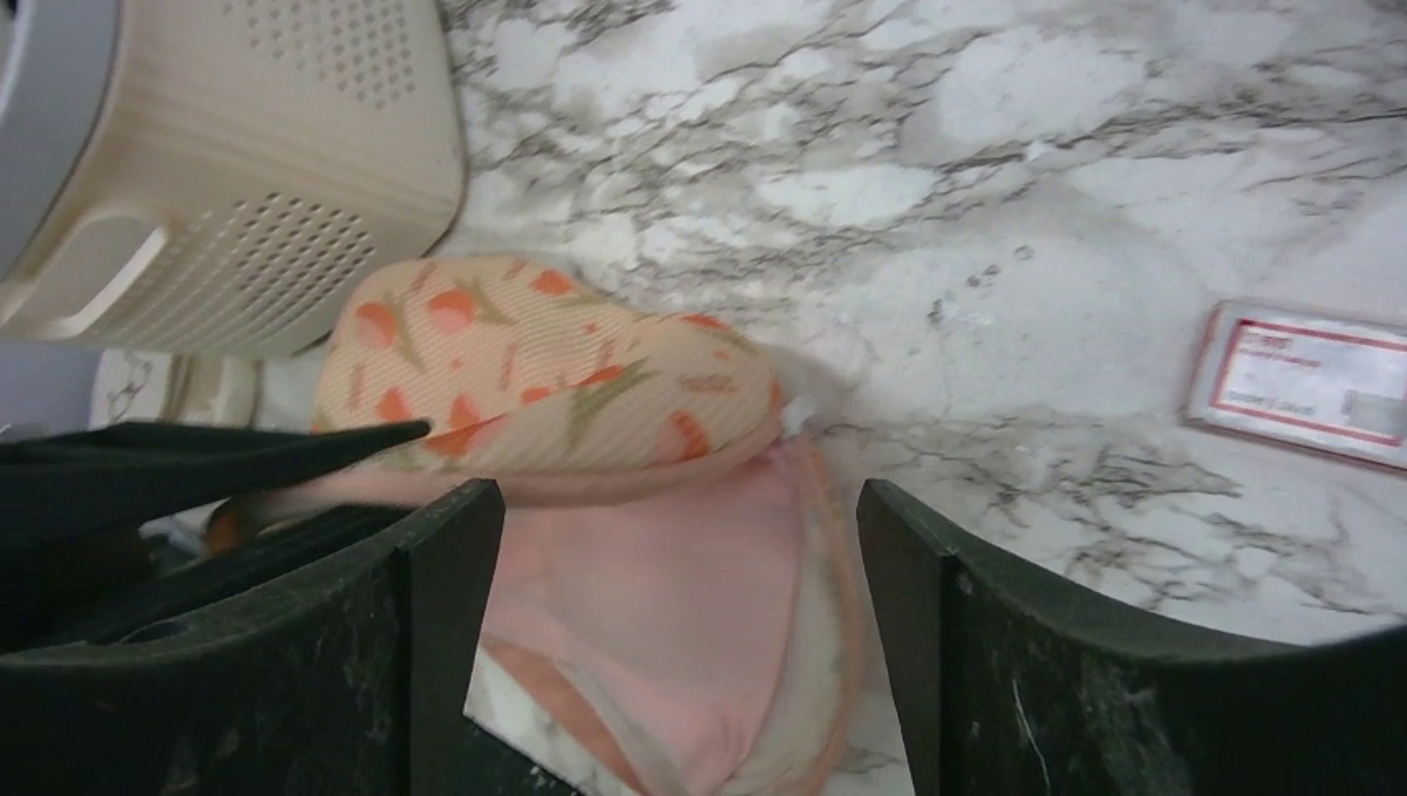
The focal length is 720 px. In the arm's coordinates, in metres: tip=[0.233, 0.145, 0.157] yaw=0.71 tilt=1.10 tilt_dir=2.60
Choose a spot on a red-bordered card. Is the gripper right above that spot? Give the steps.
Red-bordered card: pixel (1303, 380)
Going straight down, the gripper lands at: (892, 490)
Offset right in the image ~ 0.125 m
Offset up in the image ~ 0.029 m
Image right, in the arm's axes = (cos(yaw), sin(yaw)) = (cos(0.71), sin(0.71)) = (0.758, 0.652)
Image up, in the arm's axes = (-sin(yaw), cos(yaw)) = (-0.652, 0.758)
Move = offset right * image right + offset up * image up = 0.125 * (0.758, 0.652) + 0.029 * (-0.652, 0.758) = (0.076, 0.103) m
Goal = tip + move = (0.233, 0.145) + (0.076, 0.103) = (0.309, 0.248) m
Distance to move = sqrt(0.076**2 + 0.103**2) = 0.128 m
Lined up (within 0.02 m)? 0.128 >= 0.02, so no
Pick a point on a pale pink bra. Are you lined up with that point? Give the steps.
Pale pink bra: pixel (666, 614)
Going straight down, the gripper lands at: (892, 490)
Offset right in the image ~ -0.088 m
Offset up in the image ~ -0.048 m
Image right, in the arm's axes = (cos(yaw), sin(yaw)) = (cos(0.71), sin(0.71)) = (0.758, 0.652)
Image up, in the arm's axes = (-sin(yaw), cos(yaw)) = (-0.652, 0.758)
Move = offset right * image right + offset up * image up = -0.088 * (0.758, 0.652) + (-0.048) * (-0.652, 0.758) = (-0.035, -0.094) m
Goal = tip + move = (0.233, 0.145) + (-0.035, -0.094) = (0.198, 0.051) m
Distance to move = sqrt((-0.035)**2 + (-0.094)**2) = 0.100 m
Lined up (within 0.02 m)? 0.100 >= 0.02, so no
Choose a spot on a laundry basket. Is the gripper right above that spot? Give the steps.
Laundry basket: pixel (249, 151)
Going straight down, the gripper lands at: (892, 490)
Offset right in the image ~ -0.239 m
Offset up in the image ~ 0.150 m
Image right, in the arm's axes = (cos(yaw), sin(yaw)) = (cos(0.71), sin(0.71)) = (0.758, 0.652)
Image up, in the arm's axes = (-sin(yaw), cos(yaw)) = (-0.652, 0.758)
Move = offset right * image right + offset up * image up = -0.239 * (0.758, 0.652) + 0.150 * (-0.652, 0.758) = (-0.279, -0.042) m
Goal = tip + move = (0.233, 0.145) + (-0.279, -0.042) = (-0.046, 0.103) m
Distance to move = sqrt((-0.279)**2 + (-0.042)**2) = 0.282 m
Lined up (within 0.02 m)? 0.282 >= 0.02, so no
